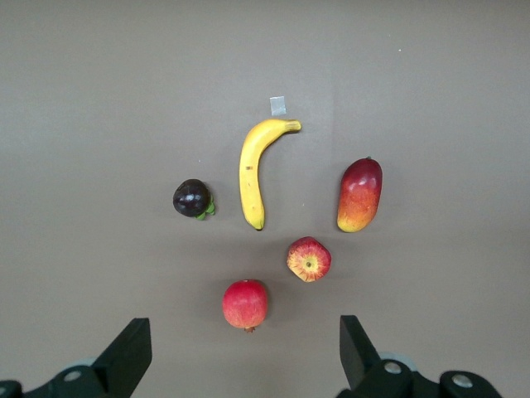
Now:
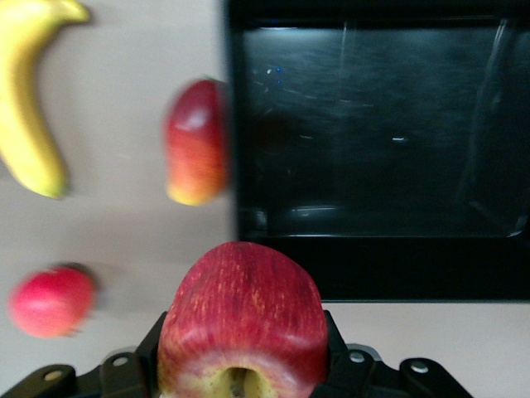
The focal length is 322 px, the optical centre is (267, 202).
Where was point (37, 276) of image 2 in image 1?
[239, 282]
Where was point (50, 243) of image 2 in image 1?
[240, 264]
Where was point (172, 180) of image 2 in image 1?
[344, 214]
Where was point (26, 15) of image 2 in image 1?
[275, 128]
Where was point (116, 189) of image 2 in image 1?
[293, 225]
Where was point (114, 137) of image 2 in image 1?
[299, 192]
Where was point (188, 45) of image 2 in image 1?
[350, 142]
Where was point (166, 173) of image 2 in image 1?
[328, 215]
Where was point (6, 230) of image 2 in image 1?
[214, 254]
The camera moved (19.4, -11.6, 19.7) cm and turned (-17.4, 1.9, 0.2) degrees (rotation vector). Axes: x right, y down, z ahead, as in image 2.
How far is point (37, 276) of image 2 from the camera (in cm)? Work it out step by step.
In image 1: (239, 282)
Lens distortion: small
Without the rotation = (239, 282) rotated by (17.4, -1.9, -0.2) degrees = (229, 183)
Shift in x = 229 − 37 = 192 px
Pixels from centre = 229 − 267 = -38 px
Depth = (focal length × move right − pixels from centre × move ahead) ÷ shift = (322 × 19.4 − (-38) × 19.7) ÷ 192 = (6246.8 − (-748.6)) ÷ 192 = 6995.4 ÷ 192 = 36.4 cm
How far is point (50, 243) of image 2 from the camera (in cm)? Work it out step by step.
In image 1: (240, 264)
Lens distortion: small
Without the rotation = (240, 264) rotated by (17.4, -1.9, -0.2) degrees = (230, 165)
Shift in x = 230 − 50 = 180 px
Pixels from centre = 230 − 267 = -37 px
Depth = (focal length × move right − pixels from centre × move ahead) ÷ shift = (322 × 19.4 − (-37) × 19.7) ÷ 180 = (6246.8 − (-728.9)) ÷ 180 = 6975.7 ÷ 180 = 38.8 cm
